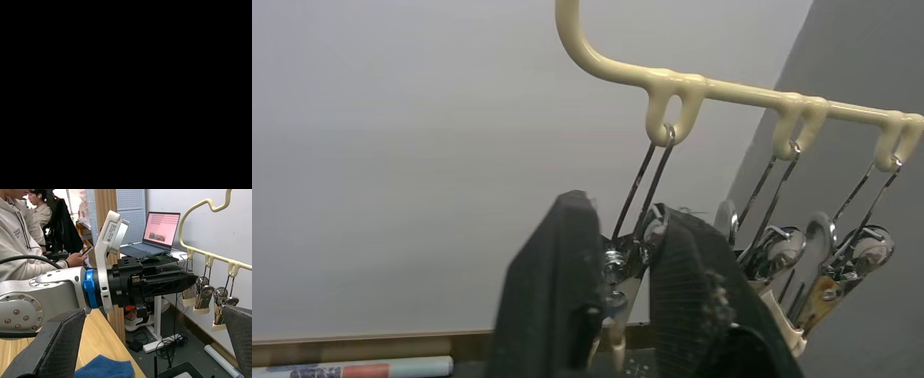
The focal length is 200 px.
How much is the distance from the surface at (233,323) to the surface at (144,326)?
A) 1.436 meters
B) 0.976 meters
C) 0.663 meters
A
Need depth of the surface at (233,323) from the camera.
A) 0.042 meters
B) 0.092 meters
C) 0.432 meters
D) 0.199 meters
B
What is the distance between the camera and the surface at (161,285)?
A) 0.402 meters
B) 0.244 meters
B
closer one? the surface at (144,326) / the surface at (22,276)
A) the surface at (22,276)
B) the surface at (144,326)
A
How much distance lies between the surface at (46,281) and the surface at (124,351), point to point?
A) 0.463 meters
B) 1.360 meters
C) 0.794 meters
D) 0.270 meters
D
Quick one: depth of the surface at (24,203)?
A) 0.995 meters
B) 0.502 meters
A
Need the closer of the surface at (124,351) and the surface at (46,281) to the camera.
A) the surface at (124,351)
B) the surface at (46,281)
B
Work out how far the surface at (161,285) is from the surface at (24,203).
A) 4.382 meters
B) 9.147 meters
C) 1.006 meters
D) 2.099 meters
C
